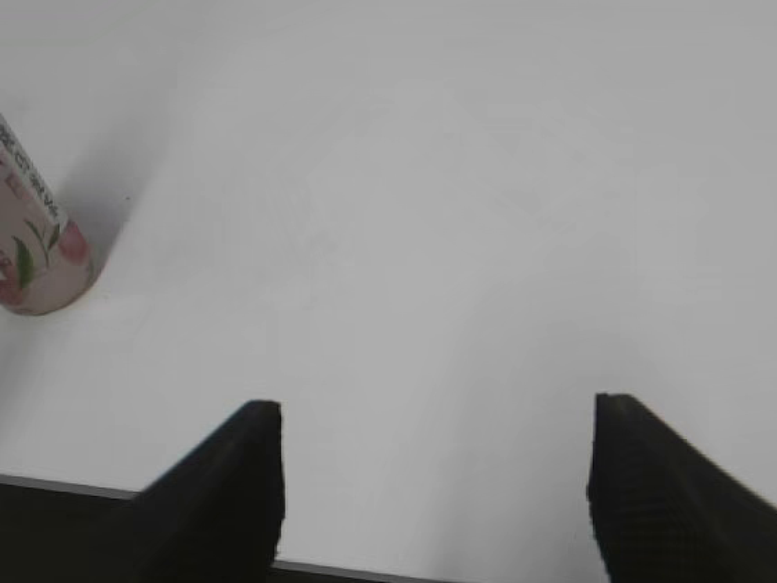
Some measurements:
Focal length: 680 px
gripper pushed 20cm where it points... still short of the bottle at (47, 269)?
Yes.

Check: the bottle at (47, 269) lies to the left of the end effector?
Yes.

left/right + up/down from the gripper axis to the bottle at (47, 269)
Left by 22.4cm; down by 7.2cm.

